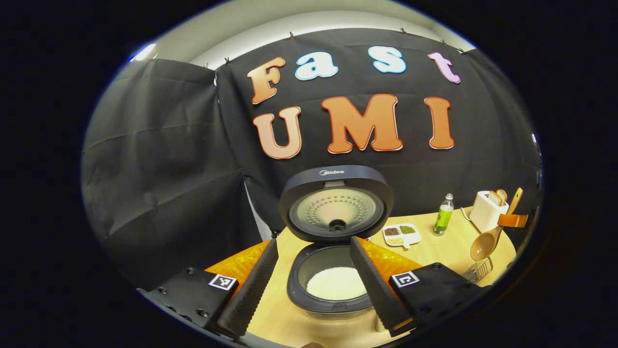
(1) Tell me how far into the scene point (432, 117) sits, measured from the camera. Use a full sentence.
Solution: From the viewpoint of this photo, point (432, 117) is 19.7 inches away.
(2) How far back from the lens is point (341, 245)? Use a full sentence.
Solution: From where the picture was taken, point (341, 245) is about 14.7 inches away.
(3) Tell me the distance from the camera to point (270, 246). Tell me briefly.
Solution: Looking through the camera, point (270, 246) is about 5.0 inches away.
(4) Of point (360, 151) and point (353, 216), which is a longer way from the camera? Use a full sentence.
Solution: Ranking point (360, 151) and point (353, 216) by depth, the farther comes out as point (360, 151).
(5) Depth estimate for point (228, 266), please. Tell me briefly.
Solution: Looking through the camera, point (228, 266) is about 3.3 inches away.
(6) Depth estimate for point (382, 259), please. Use a full sentence.
Solution: In this image, the depth of point (382, 259) is roughly 3.6 inches.
